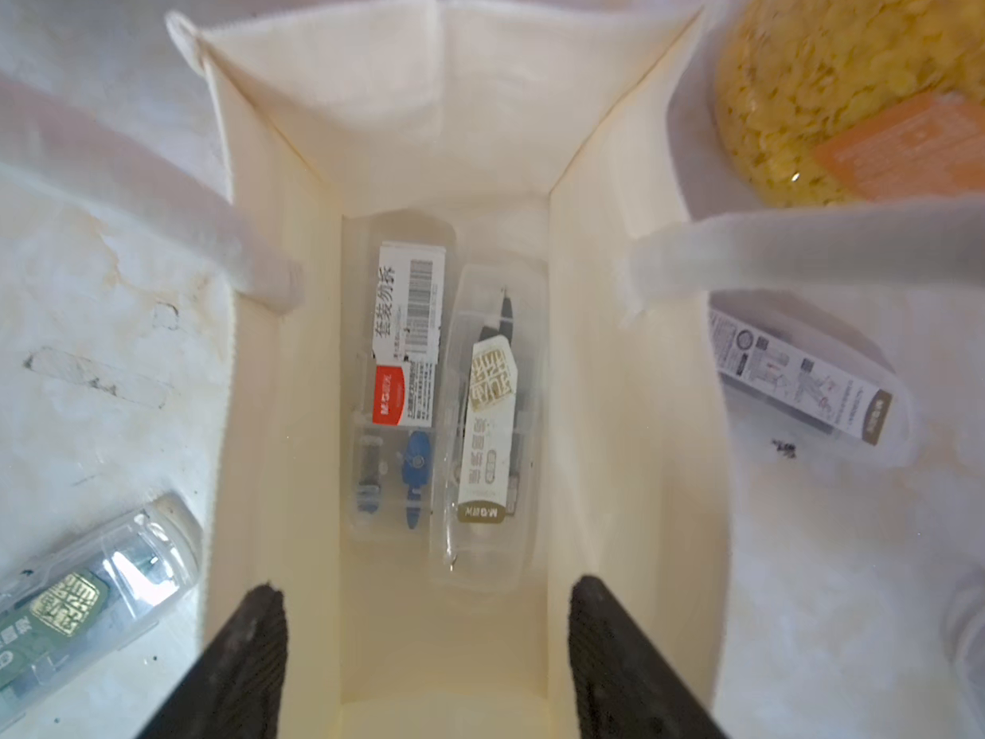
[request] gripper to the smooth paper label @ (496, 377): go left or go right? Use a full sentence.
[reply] To bring the tool in line with the smooth paper label @ (496, 377), nudge it right.
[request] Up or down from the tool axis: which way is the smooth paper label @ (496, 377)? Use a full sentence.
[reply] For pointing at the smooth paper label @ (496, 377), the required vertical shift in the gripper frame is down.
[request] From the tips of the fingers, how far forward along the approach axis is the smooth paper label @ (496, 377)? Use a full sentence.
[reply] The smooth paper label @ (496, 377) lies ahead of the gripper tips, along the gripper axis, by 6.0 in.
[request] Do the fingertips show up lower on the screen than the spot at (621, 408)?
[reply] Yes.
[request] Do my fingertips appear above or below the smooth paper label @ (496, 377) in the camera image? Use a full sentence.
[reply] In the camera image, the fingertips are below the smooth paper label @ (496, 377).
